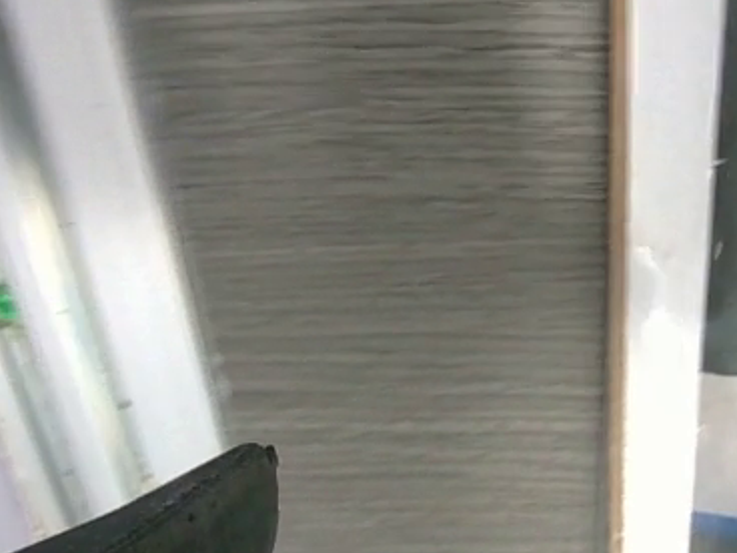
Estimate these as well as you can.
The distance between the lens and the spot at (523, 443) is 192 mm.
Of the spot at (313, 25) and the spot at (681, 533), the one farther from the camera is the spot at (681, 533).
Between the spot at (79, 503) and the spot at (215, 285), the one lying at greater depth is the spot at (79, 503).
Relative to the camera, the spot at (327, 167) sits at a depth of 171 mm.
